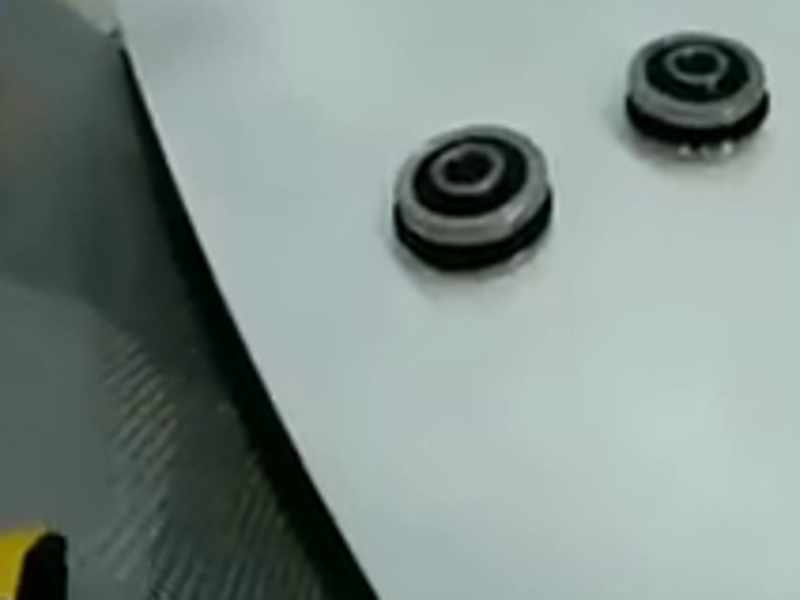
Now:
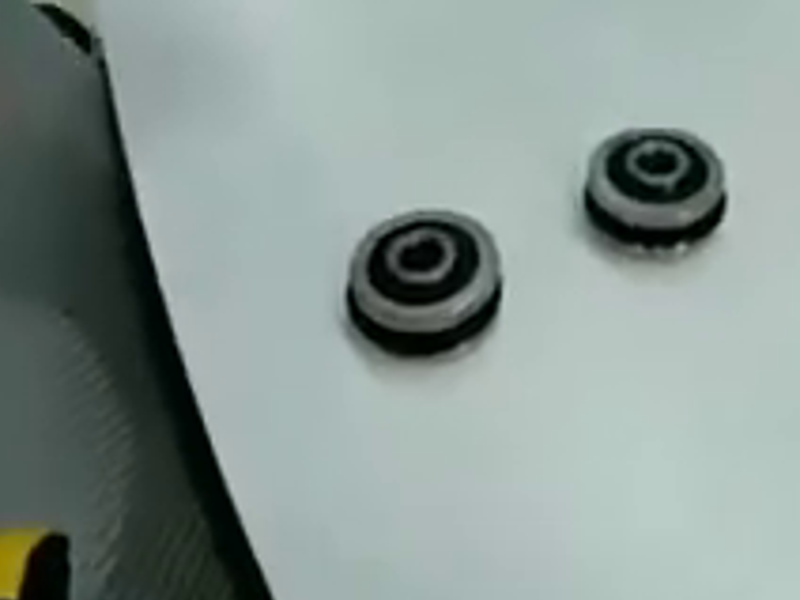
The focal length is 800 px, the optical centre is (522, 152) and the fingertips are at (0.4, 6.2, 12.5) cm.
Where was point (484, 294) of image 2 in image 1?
[535, 204]
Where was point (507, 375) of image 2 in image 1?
[561, 287]
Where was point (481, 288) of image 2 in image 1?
[531, 198]
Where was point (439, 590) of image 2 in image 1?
[514, 515]
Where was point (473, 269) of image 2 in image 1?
[521, 179]
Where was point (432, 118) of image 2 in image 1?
[454, 60]
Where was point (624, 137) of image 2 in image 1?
[661, 43]
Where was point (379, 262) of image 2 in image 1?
[424, 178]
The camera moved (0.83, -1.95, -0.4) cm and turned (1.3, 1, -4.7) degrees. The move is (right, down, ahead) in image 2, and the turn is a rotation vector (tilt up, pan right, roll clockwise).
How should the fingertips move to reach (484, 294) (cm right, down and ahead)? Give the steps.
In image 1: (535, 204)
Lens distortion: small
Without the rotation = (535, 204) rotated by (-1.3, -1, 4.7) degrees = (516, 223)
Disparity in y = 223 - 294 = -71 px
Pixels from centre = 223 - 152 = 71 px
Depth = (focal length * move down - pixels from centre * move ahead) / disparity = (800 * (-1.95) - 71 * (-0.4)) / (-71) = (-1560 - (-28.4)) / (-71) = -1531.6 / (-71) = 21.6 cm
Right of the camera = (x - centre x) * depth / focal length = (484 - 522) * 21.6 / 800 = -1.0 cm
Down from the camera = (y - centre y) * depth / focal length = (294 - 152) * 21.6 / 800 = 3.8 cm
From the fingertips = (right, down, depth) - fingertips = (-1.0, 3.8, 21.6) - (0.4, 6.2, 12.5) = (-1.4, -2.4, 9.1) cm
Between the fingers? no
